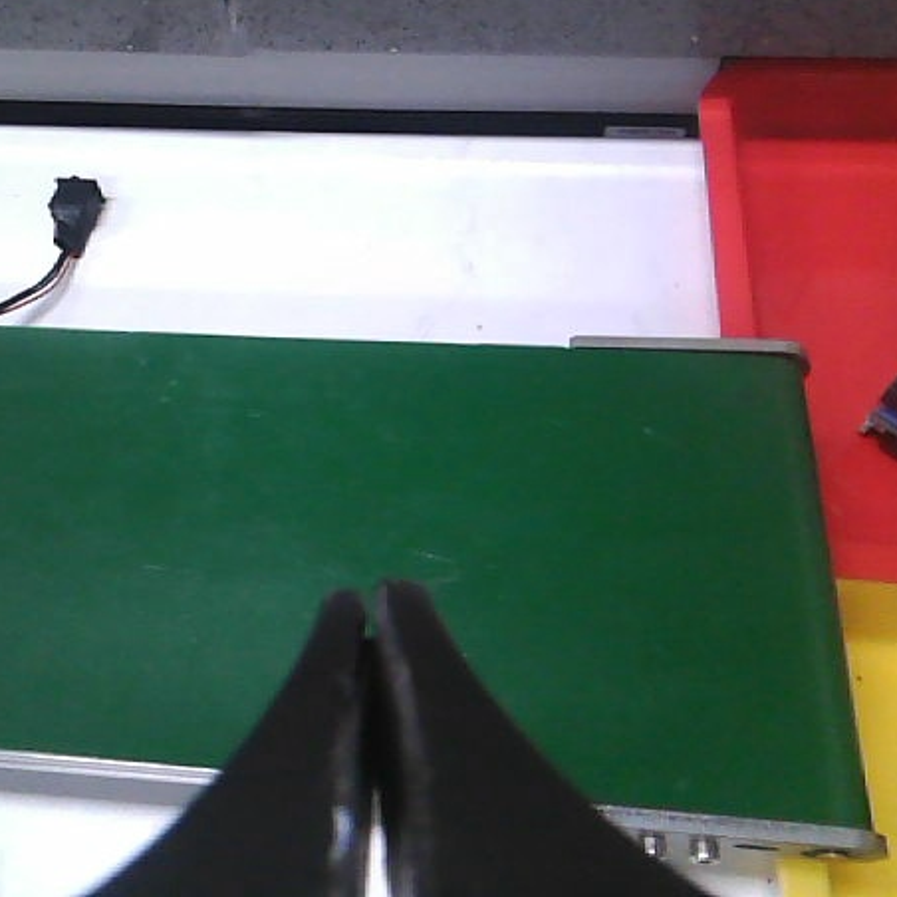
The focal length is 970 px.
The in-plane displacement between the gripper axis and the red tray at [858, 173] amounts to 222 mm right and 9 mm up.
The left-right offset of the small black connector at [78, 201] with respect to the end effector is 142 mm left.
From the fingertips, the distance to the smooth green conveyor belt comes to 230 mm.
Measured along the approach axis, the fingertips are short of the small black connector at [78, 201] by 371 mm.
